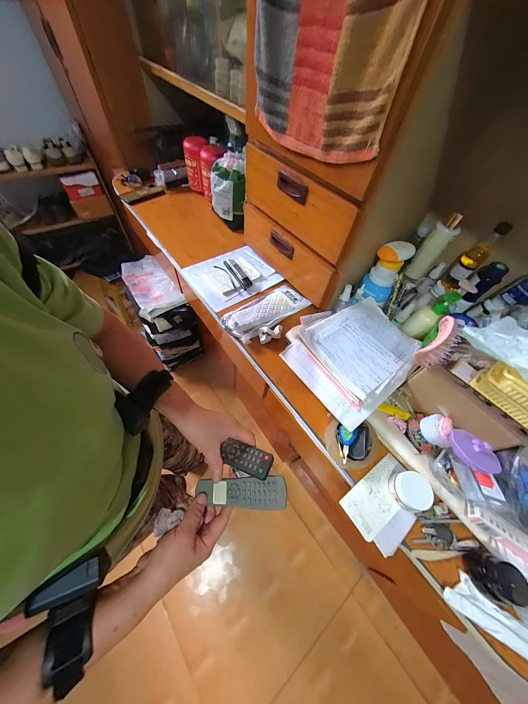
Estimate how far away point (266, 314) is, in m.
0.61
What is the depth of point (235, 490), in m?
0.34
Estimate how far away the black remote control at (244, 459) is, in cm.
35.6
